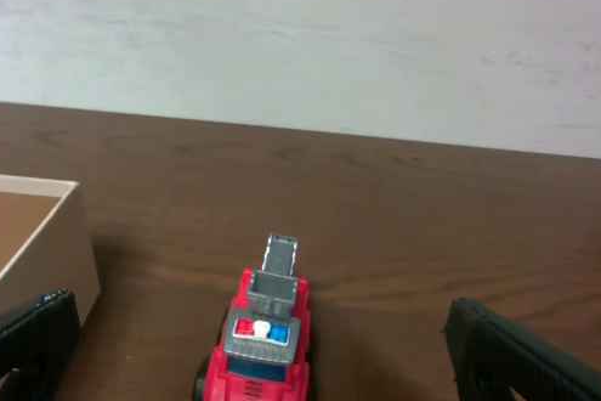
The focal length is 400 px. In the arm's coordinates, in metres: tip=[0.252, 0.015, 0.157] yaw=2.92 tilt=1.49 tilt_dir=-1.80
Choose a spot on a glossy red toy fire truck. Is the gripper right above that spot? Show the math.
Glossy red toy fire truck: at (255, 368)
Going straight down, the gripper lands: below the picture
Offset right in the picture ≈ 0.000 m
Offset up in the picture ≈ 0.070 m
Picture right, in the arm's axes = (cos(yaw), sin(yaw)) = (cos(2.92), sin(2.92)) = (-0.976, 0.220)
Picture up, in the arm's axes = (-sin(yaw), cos(yaw)) = (-0.220, -0.976)
Move = offset right × picture right + offset up × picture up = 0.000 × (-0.976, 0.220) + 0.070 × (-0.220, -0.976) = (-0.015, -0.068) m
Goal = tip + move = (0.252, 0.015) + (-0.015, -0.068) = (0.237, -0.053) m
Distance to move = √((-0.015)² + (-0.068)²) = 0.070 m
Lined up (within 0.02 m)? 0.070 ≥ 0.02, so no
